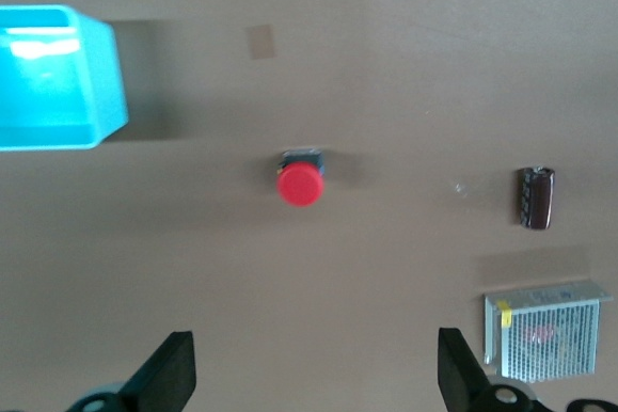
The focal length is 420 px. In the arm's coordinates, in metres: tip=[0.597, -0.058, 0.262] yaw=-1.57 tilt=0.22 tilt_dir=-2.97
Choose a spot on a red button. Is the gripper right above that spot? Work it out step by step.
Red button: pixel (300, 180)
Spot straight below the gripper: (323, 186)
Gap right in the image ~ -0.019 m
Gap up in the image ~ 0.006 m
Image right, in the arm's axes = (cos(yaw), sin(yaw)) = (cos(-1.57), sin(-1.57)) = (0.001, -1.000)
Image up, in the arm's axes = (-sin(yaw), cos(yaw)) = (1.000, 0.001)
Move = gap right * image right + gap up * image up = -0.019 * (0.001, -1.000) + 0.006 * (1.000, 0.001) = (0.006, 0.019) m
New position = tip + move = (0.597, -0.058) + (0.006, 0.019) = (0.603, -0.039) m
Length of the move = sqrt(0.006**2 + 0.019**2) = 0.01992 m
Lined up (within 0.02 m)? 0.01992 < 0.02, so yes
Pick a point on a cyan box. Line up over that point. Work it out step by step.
Cyan box: pixel (62, 98)
Spot straight below the gripper: (323, 186)
Gap right in the image ~ -0.247 m
Gap up in the image ~ 0.074 m
Image right, in the arm's axes = (cos(yaw), sin(yaw)) = (cos(-1.57), sin(-1.57)) = (0.001, -1.000)
Image up, in the arm's axes = (-sin(yaw), cos(yaw)) = (1.000, 0.001)
Move = gap right * image right + gap up * image up = -0.247 * (0.001, -1.000) + 0.074 * (1.000, 0.001) = (0.074, 0.247) m
New position = tip + move = (0.597, -0.058) + (0.074, 0.247) = (0.671, 0.189) m
Length of the move = sqrt(0.074**2 + 0.247**2) = 0.258 m
Lined up to begin with (within 0.02 m)? 0.258 >= 0.02, so no
